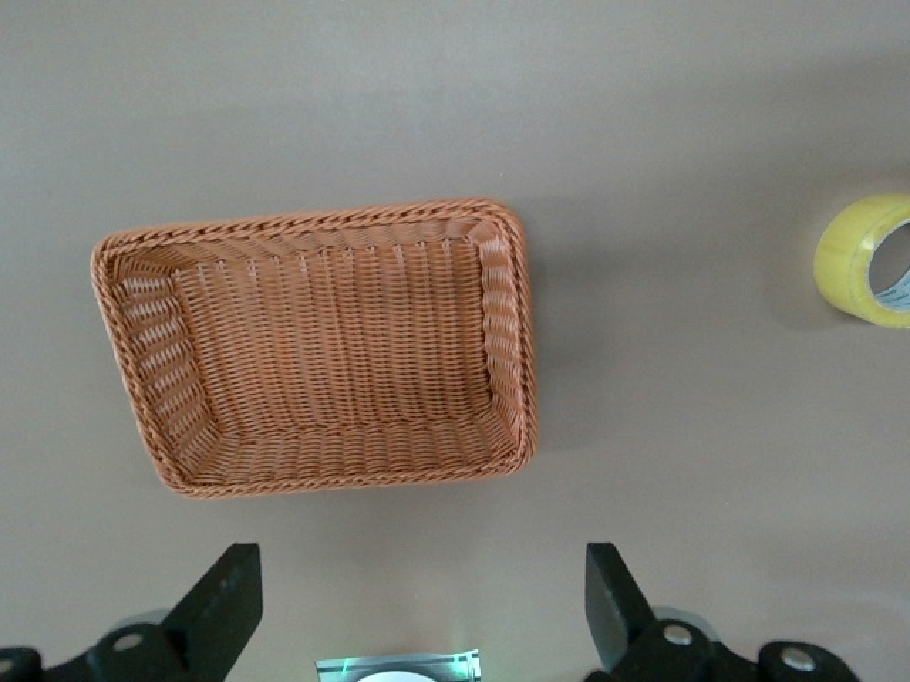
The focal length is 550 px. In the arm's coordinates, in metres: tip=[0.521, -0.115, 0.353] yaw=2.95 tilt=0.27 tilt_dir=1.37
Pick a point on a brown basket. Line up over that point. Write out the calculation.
Brown basket: at (339, 348)
Going straight down, the gripper lands at: (447, 278)
Offset right in the image ~ -0.103 m
Offset up in the image ~ -0.064 m
Image right, in the arm's axes = (cos(yaw), sin(yaw)) = (cos(2.95), sin(2.95)) = (-0.982, 0.190)
Image up, in the arm's axes = (-sin(yaw), cos(yaw)) = (-0.190, -0.982)
Move = offset right * image right + offset up * image up = -0.103 * (-0.982, 0.190) + (-0.064) * (-0.190, -0.982) = (0.113, 0.043) m
Target = tip + move = (0.521, -0.115) + (0.113, 0.043) = (0.634, -0.072) m
Length of the move = sqrt(0.113**2 + 0.043**2) = 0.121 m
Lined up already (within 0.02 m)? 0.121 >= 0.02, so no
